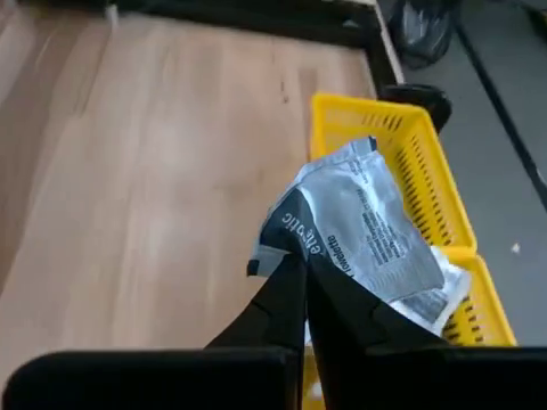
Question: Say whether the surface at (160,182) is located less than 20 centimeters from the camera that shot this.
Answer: no

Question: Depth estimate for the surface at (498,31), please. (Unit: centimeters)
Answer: Maybe 254.6 centimeters.

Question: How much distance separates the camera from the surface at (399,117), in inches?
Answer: Maybe 13.8 inches.

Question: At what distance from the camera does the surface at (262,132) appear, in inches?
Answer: It's roughly 14.6 inches from the lens.

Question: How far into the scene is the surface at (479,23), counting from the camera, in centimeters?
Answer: It's 256.4 centimeters away.

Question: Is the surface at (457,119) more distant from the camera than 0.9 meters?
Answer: yes

